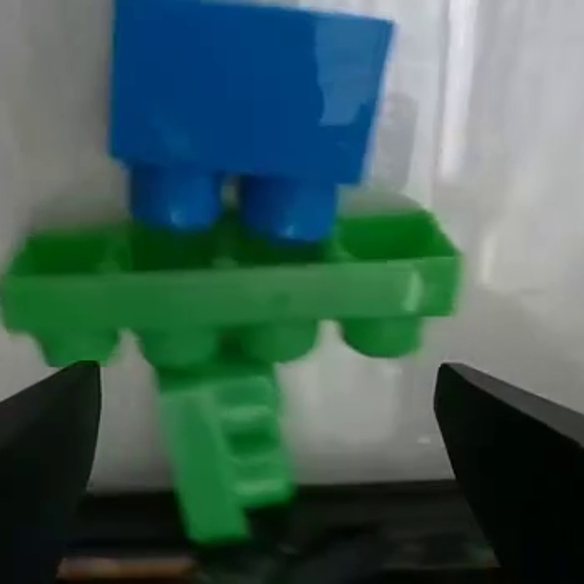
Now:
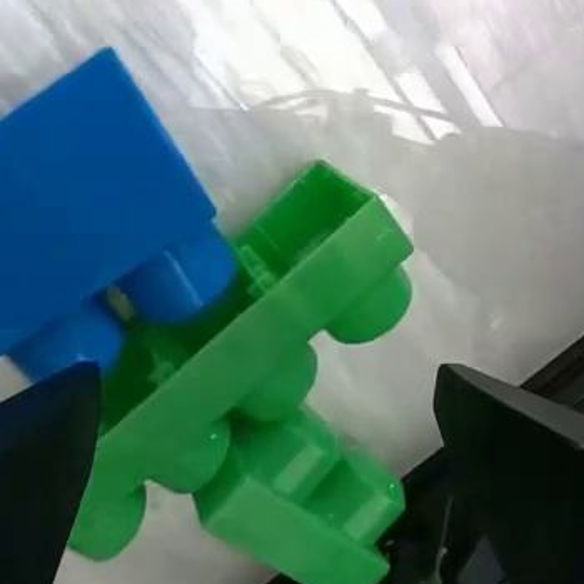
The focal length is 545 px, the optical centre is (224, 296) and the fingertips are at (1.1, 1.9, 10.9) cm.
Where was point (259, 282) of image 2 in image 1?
[339, 254]
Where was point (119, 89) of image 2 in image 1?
[375, 61]
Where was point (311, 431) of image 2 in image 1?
[273, 389]
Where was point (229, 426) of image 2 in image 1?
[220, 342]
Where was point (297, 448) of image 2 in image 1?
[256, 394]
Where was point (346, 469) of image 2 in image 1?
[275, 434]
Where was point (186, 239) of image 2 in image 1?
[316, 184]
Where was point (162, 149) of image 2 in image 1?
[362, 123]
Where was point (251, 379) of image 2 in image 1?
[268, 315]
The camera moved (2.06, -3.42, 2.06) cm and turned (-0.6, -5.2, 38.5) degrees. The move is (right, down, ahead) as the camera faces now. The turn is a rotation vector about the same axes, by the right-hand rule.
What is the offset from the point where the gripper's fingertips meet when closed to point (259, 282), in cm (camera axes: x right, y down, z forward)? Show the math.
Same point in image 1: (339, 254)
Lens distortion: small
Corrected for the turn = (339, 254) rotated by (0.6, 5.2, -38.5) degrees = (334, 168)
Parallax in y = 168 − 282 = -114 px
Pixels from centre = 168 − 296 = -128 px
Depth = (focal length × move down − pixels from centre × move ahead) / parallax = (545 × (-3.42) − (-128) × 2.06) / (-114) = (-1863.9 − (-263.68)) / (-114) = -1600.22 / (-114) = 14.0 cm
Right of the camera = (x − centre x) × depth / focal length = (259 − 224) × 14.0 / 545 = 0.9 cm
Down from the camera = (y − centre y) × depth / focal length = (282 − 296) × 14.0 / 545 = -0.4 cm
From the fingertips = (right, down, depth) − fingertips = (0.9, -0.4, 14.0) − (1.1, 1.9, 10.9) = (-0.2, -2.3, 3.1) cm
Between the fingers? no
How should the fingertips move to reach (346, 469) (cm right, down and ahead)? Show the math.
Same point in image 1: (275, 434)
Lens distortion: small
Corrected for the turn = (275, 434) rotated by (0.6, 5.2, -38.5) degrees = (396, 352)
Parallax in y = 352 − 469 = -117 px
Pixels from centre = 352 − 296 = 56 px
Depth = (focal length × move down − pixels from centre × move ahead) / parallax = (545 × (-3.42) − 56 × 2.06) / (-117) = (-1863.9 − 115.36) / (-117) = -1979.26 / (-117) = 16.9 cm
Right of the camera = (x − centre x) × depth / focal length = (346 − 224) × 16.9 / 545 = 3.8 cm
Down from the camera = (y − centre y) × depth / focal length = (469 − 296) × 16.9 / 545 = 5.4 cm
From the fingertips = (right, down, depth) − fingertips = (3.8, 5.4, 16.9) − (1.1, 1.9, 10.9) = (2.7, 3.5, 6.0) cm
Between the fingers? no
